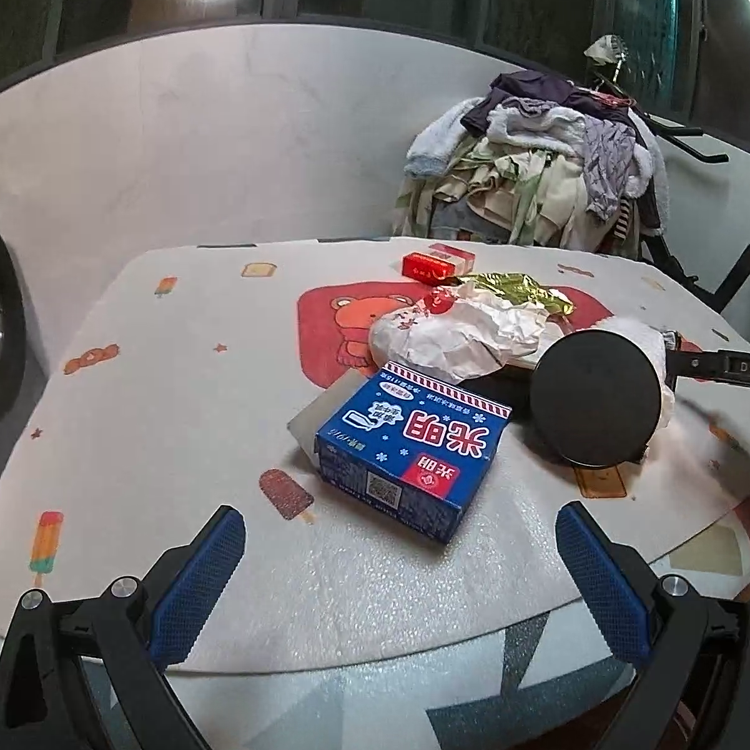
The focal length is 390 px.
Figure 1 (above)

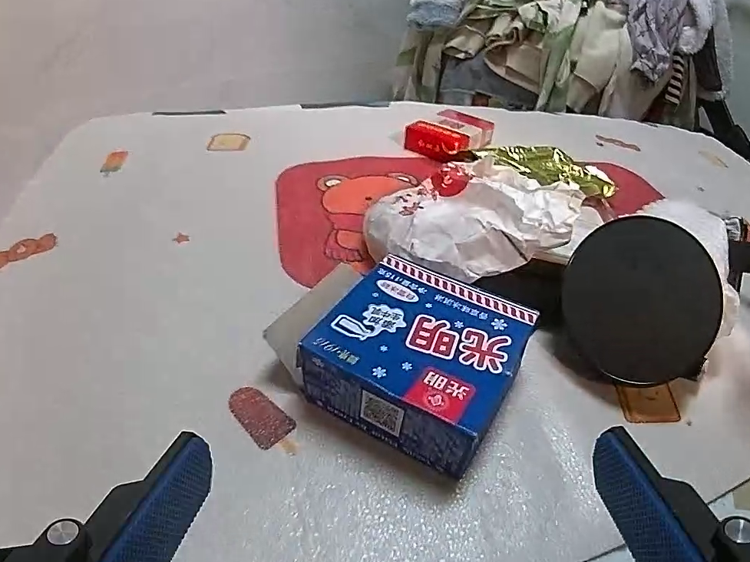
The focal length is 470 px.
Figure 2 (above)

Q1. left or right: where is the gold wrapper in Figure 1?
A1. right

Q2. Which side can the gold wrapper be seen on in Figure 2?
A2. right

